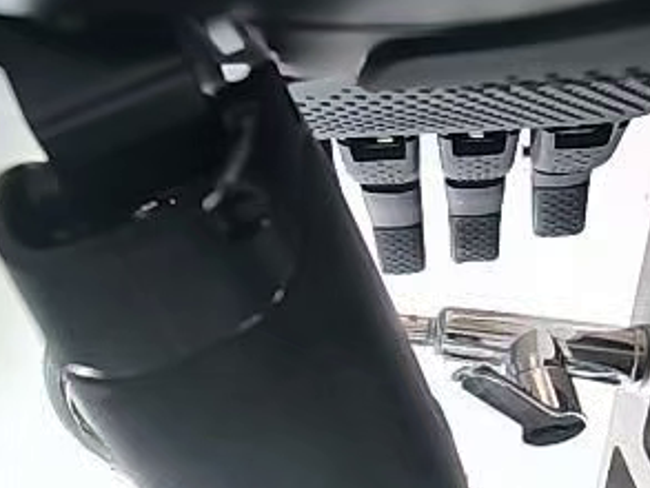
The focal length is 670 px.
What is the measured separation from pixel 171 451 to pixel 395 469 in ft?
0.073

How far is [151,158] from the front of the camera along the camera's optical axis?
0.056m

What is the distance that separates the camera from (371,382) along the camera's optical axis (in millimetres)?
64

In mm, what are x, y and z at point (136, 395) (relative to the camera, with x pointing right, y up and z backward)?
(-17, -14, -62)

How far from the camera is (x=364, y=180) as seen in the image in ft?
0.509

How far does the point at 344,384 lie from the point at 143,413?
0.019m

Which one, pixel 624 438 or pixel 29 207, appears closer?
pixel 29 207

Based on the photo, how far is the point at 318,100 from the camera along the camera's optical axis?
86mm

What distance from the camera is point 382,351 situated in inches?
2.56

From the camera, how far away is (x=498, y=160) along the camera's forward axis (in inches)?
6.41

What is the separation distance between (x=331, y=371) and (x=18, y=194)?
0.101ft

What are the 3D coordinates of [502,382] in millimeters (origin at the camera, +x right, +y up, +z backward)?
(115, -89, -411)

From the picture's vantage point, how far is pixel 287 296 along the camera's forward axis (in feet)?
0.196

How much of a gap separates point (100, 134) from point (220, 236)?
1.2 cm

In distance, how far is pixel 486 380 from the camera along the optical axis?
1.361ft

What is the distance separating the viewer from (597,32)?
5.4cm

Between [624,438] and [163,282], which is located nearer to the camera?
[163,282]

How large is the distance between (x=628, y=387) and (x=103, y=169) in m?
0.429

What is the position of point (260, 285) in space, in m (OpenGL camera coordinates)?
(-0.005, -0.004, -0.059)

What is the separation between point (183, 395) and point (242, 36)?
0.032m
